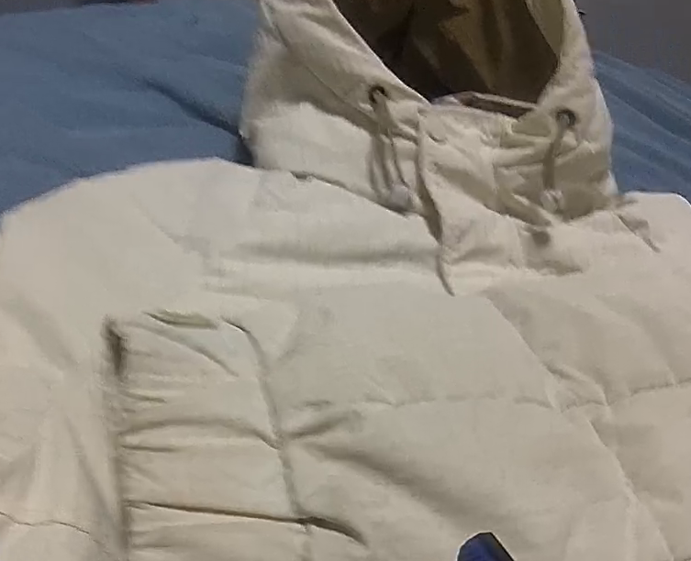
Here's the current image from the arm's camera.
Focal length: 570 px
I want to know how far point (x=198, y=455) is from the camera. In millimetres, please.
156 millimetres
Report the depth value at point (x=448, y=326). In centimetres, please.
24.7 centimetres
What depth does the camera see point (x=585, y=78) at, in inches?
13.0 inches
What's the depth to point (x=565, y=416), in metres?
0.219 metres
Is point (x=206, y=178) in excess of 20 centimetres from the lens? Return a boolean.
true
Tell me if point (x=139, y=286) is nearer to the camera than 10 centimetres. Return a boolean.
false
